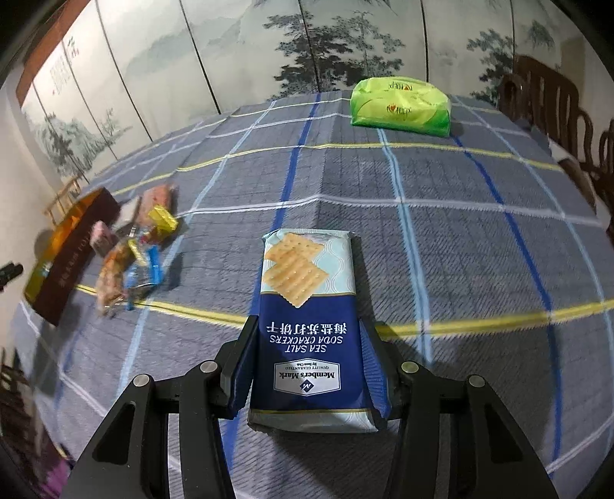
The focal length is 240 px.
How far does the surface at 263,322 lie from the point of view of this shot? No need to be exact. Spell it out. One hundred fourteen millimetres
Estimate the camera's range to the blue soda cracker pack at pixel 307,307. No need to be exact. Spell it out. One hundred nineteen millimetres
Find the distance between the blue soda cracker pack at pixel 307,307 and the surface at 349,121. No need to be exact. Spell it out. Two hundred ninety-five millimetres
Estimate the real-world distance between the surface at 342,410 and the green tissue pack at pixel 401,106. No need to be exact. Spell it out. Three hundred thirteen millimetres
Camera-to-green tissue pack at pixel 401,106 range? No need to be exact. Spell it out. Two hundred thirty-three millimetres
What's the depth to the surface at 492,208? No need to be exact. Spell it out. One hundred sixty millimetres
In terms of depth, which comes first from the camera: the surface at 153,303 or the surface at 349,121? The surface at 153,303
